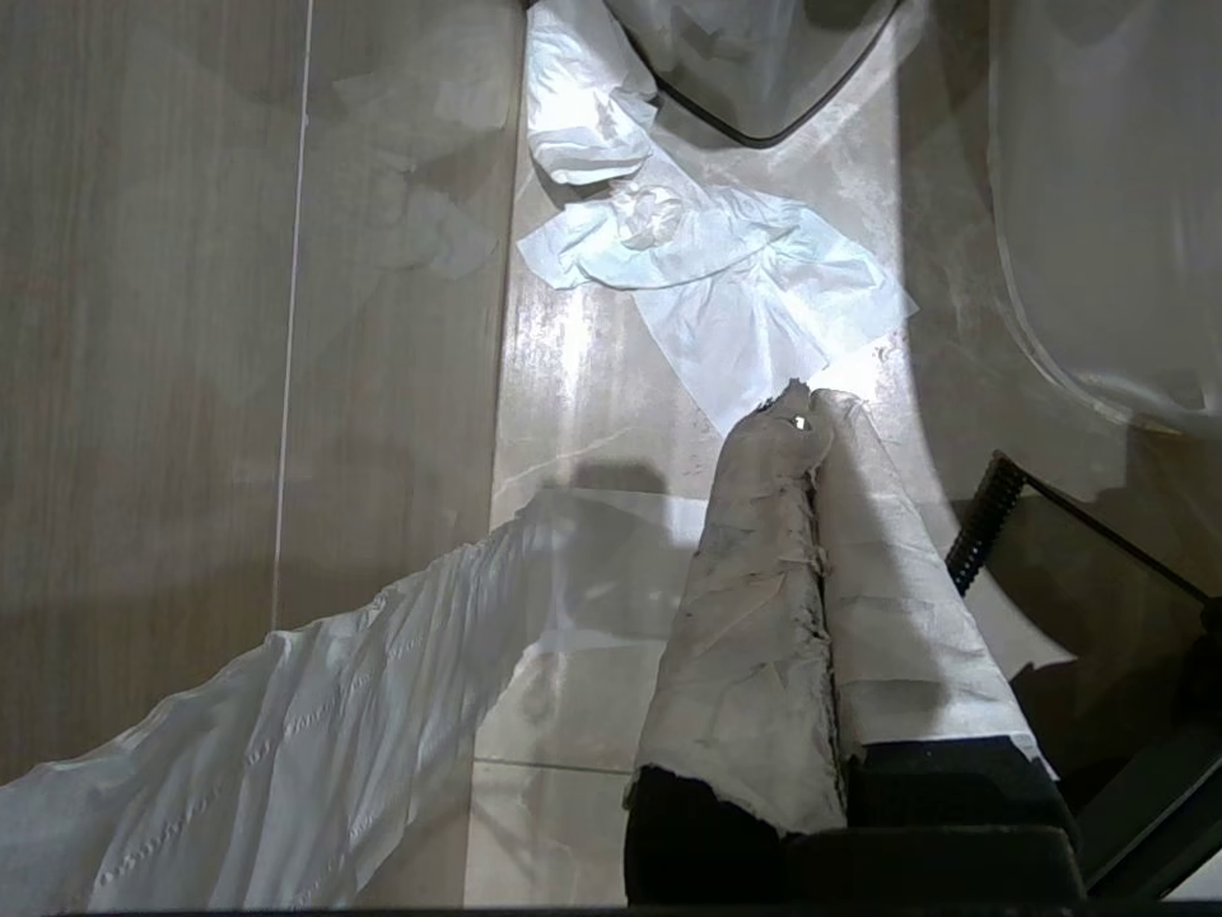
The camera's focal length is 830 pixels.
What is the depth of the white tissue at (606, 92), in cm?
56.4
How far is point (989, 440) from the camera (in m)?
0.60
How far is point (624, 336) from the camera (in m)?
0.58
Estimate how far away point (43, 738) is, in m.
0.22
